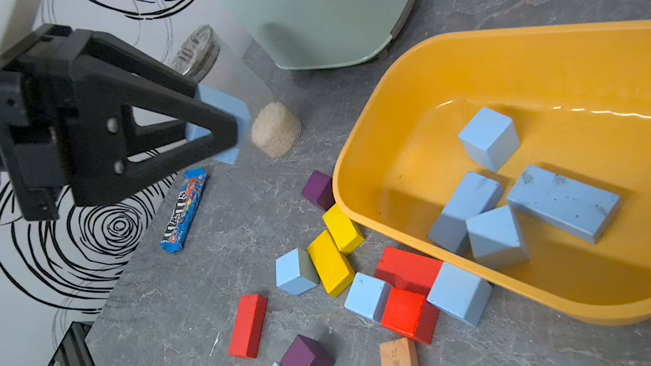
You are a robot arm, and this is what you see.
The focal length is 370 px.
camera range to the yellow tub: 9.6 inches
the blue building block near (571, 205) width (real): 1.3 inches
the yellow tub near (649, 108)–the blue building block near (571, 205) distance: 3.2 inches
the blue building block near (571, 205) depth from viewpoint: 9.5 inches
